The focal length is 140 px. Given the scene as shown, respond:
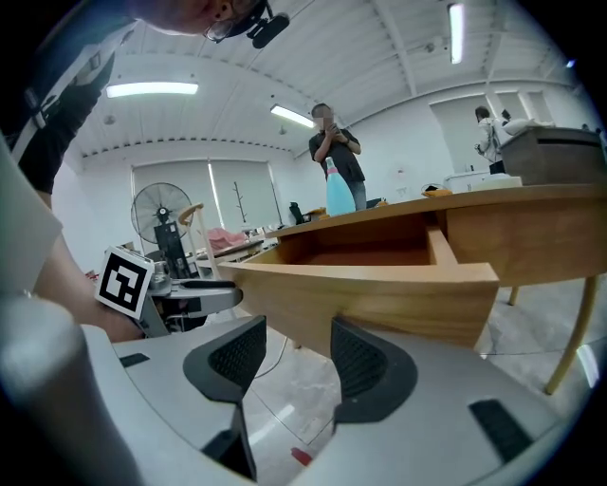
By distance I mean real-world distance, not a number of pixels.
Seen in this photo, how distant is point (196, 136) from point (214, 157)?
61.8cm

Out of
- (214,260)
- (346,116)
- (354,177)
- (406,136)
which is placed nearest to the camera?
(214,260)

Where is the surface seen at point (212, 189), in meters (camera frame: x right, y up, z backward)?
(-1.980, 1.303, -2.811)

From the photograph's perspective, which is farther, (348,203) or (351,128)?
(351,128)

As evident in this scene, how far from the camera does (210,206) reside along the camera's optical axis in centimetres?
279.0

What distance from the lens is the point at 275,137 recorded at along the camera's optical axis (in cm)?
313.3

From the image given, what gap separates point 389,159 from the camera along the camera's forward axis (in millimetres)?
2618

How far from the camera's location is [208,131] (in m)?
2.145

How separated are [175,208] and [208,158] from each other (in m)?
1.995

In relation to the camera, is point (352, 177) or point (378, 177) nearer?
point (352, 177)

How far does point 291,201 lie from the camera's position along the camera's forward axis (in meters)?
4.117

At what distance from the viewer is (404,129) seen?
85.34 inches

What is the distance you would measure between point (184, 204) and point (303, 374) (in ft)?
6.644

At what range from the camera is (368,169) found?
2.987 meters

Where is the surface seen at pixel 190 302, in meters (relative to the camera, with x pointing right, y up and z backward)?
(-0.140, -0.070, -0.149)

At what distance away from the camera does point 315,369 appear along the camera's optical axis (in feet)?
1.283

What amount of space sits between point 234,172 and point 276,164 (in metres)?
1.259
